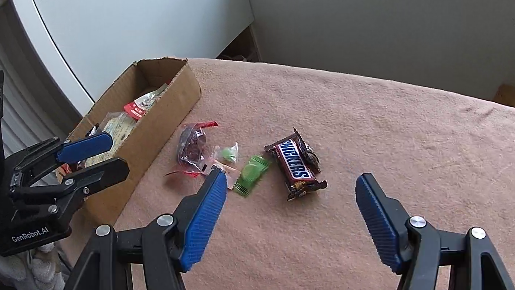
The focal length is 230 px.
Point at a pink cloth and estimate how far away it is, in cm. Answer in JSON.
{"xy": [399, 141], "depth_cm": 23.2}
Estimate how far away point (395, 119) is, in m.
0.25
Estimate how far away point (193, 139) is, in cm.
24.5
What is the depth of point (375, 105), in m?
0.27
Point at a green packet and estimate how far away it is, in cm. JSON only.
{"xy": [252, 174], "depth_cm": 23.3}
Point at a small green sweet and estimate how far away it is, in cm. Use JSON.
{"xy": [229, 153], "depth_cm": 24.8}
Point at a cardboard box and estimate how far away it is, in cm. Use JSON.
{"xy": [166, 111], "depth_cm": 27.4}
